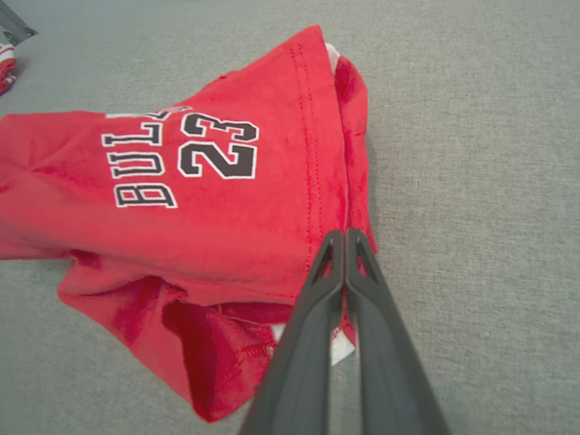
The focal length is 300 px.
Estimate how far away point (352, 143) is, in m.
0.146
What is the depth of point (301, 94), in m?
0.143
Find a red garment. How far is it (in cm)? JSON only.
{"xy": [189, 196], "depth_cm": 12.5}
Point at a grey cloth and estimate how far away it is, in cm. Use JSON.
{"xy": [546, 93], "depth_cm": 19.4}
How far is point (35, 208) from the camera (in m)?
0.124
